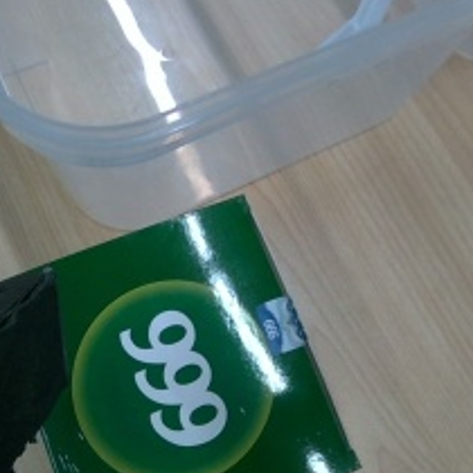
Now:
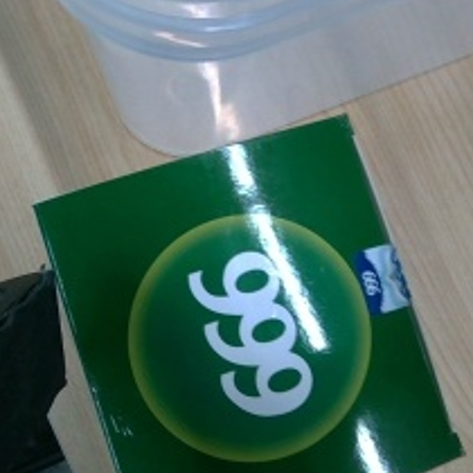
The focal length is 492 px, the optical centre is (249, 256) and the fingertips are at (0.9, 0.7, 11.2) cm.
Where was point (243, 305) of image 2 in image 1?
[166, 354]
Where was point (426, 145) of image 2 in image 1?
[343, 205]
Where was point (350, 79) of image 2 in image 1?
[272, 155]
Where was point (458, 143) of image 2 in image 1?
[370, 201]
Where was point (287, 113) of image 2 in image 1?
[218, 187]
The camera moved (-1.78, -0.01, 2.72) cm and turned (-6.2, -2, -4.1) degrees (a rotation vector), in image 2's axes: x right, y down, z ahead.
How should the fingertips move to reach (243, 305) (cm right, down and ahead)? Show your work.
Same point in image 1: (166, 354)
Lens distortion: small
With the camera's turn undone = (166, 354) rotated by (6.2, 2, 4.1) degrees = (180, 294)
Disparity in x = 180 − 243 = -63 px
Pixels from centre = 180 − 249 = -69 px
Depth = (focal length × move right − pixels from centre × move ahead) / disparity = (492 × (-1.78) − (-69) × 2.72) / (-63) = (-875.76 − (-187.68)) / (-63) = -688.08 / (-63) = 10.9 cm
Right of the camera = (x − centre x) × depth / focal length = (243 − 249) × 10.9 / 492 = -0.1 cm
Down from the camera = (y − centre y) × depth / focal length = (305 − 256) × 10.9 / 492 = 1.1 cm
From the fingertips = (right, down, depth) − fingertips = (-0.1, 1.1, 10.9) − (0.9, 0.7, 11.2) = (-1.0, 0.4, -0.3) cm
Is that point where the fingertips would close? yes
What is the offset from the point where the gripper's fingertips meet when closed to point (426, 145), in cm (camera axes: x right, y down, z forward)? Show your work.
Same point in image 1: (343, 205)
Lens distortion: small
With the camera's turn undone = (343, 205) rotated by (6.2, 2, 4.1) degrees = (368, 158)
Disparity in x = 368 − 426 = -58 px
Pixels from centre = 368 − 249 = 119 px
Depth = (focal length × move right − pixels from centre × move ahead) / disparity = (492 × (-1.78) − 119 × 2.72) / (-58) = (-875.76 − 323.68) / (-58) = -1199.44 / (-58) = 20.7 cm
Right of the camera = (x − centre x) × depth / focal length = (426 − 249) × 20.7 / 492 = 7.4 cm
Down from the camera = (y − centre y) × depth / focal length = (145 − 256) × 20.7 / 492 = -4.7 cm
From the fingertips = (right, down, depth) − fingertips = (7.4, -4.7, 20.7) − (0.9, 0.7, 11.2) = (6.5, -5.4, 9.5) cm
Is that point where the fingertips would close? no
